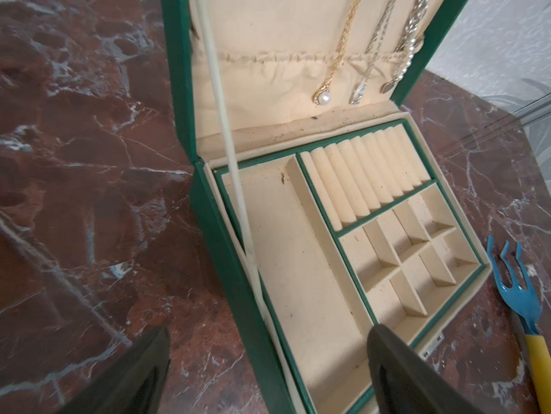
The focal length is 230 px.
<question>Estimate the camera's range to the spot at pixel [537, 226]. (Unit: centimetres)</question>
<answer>around 43 cm</answer>
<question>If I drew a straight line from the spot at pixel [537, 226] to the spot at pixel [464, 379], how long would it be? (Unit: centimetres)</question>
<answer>around 35 cm</answer>
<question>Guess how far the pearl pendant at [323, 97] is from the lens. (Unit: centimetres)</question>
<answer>around 19 cm</answer>
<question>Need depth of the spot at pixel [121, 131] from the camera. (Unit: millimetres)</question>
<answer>around 183 mm</answer>
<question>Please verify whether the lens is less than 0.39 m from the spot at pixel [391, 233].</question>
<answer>yes</answer>
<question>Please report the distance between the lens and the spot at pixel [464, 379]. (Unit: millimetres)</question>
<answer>around 256 mm</answer>
